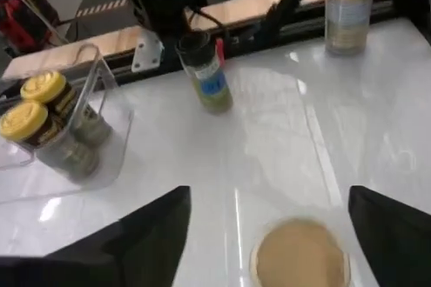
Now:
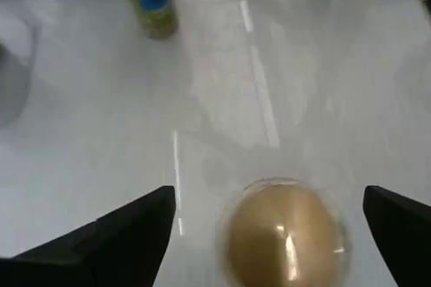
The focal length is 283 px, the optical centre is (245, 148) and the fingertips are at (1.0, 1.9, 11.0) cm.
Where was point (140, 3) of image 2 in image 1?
[202, 90]
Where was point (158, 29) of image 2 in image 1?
[216, 107]
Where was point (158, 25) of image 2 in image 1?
[216, 105]
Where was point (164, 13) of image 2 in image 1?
[221, 95]
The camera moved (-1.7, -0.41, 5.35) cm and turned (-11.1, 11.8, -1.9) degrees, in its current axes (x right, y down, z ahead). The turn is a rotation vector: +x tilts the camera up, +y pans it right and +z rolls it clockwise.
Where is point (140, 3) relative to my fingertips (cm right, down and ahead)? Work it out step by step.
Match in image 1: (202, 90)
Lens distortion: small, but the shift is too small to rely on once the turn is undone
Estimated depth ≈ 27.2 cm
Right of the camera = (x - centre x) × depth / focal length = (140 - 245) × 27.2 / 283 = -10.1 cm
Down from the camera = (y - centre y) × depth / focal length = (3 - 148) × 27.2 / 283 = -13.9 cm
Offset = (right, down, depth) - fingertips = (-10.1, -13.9, 27.2) - (1.0, 1.9, 11.0) = (-11.1, -15.8, 16.2) cm
Between the fingers? no
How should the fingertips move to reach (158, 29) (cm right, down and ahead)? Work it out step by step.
Match in image 1: (216, 107)
Lens distortion: small, but the shift is too small to rely on once the turn is undone
Estimated depth ≈ 29.8 cm
Right of the camera ≈ -9.3 cm
Down from the camera ≈ -12.6 cm
Offset = (right, down, depth) - fingertips = (-9.3, -12.6, 29.8) - (1.0, 1.9, 11.0) = (-10.3, -14.5, 18.8) cm
Between the fingers? no
